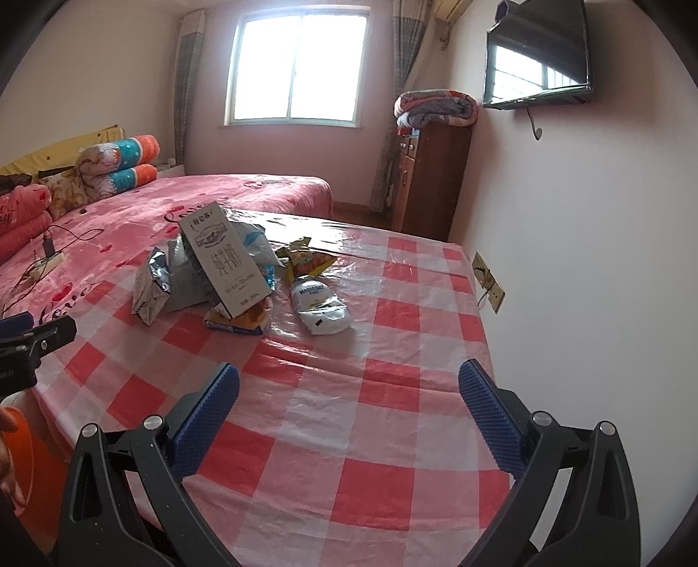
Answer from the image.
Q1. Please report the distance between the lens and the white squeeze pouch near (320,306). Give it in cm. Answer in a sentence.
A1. The photo places the white squeeze pouch near (320,306) at a depth of 31.1cm.

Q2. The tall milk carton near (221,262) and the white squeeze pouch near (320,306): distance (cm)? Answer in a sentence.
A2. Going straight from the tall milk carton near (221,262) to the white squeeze pouch near (320,306) covers 12.3cm.

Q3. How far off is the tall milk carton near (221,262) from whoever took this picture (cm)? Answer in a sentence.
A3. Along the camera's viewing axis, the tall milk carton near (221,262) is 26.4cm out.

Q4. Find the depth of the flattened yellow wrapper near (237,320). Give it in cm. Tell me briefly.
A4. The flattened yellow wrapper near (237,320) sits 28.1cm from the camera.

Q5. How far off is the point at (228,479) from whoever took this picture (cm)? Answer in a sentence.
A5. Looking through the camera, the point at (228,479) is about 14.8cm away.

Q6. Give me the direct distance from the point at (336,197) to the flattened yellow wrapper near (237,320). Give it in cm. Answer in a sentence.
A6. In the real scene, the point at (336,197) and the flattened yellow wrapper near (237,320) are separated by 251.6cm, point to point.

